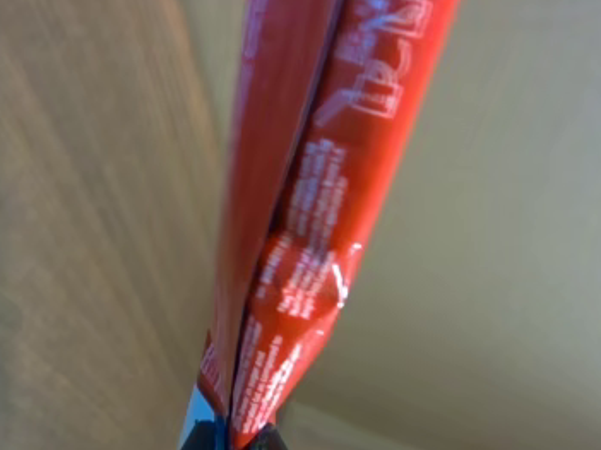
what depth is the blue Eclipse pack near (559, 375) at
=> Not in view.
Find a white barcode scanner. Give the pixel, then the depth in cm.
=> No white barcode scanner in view.
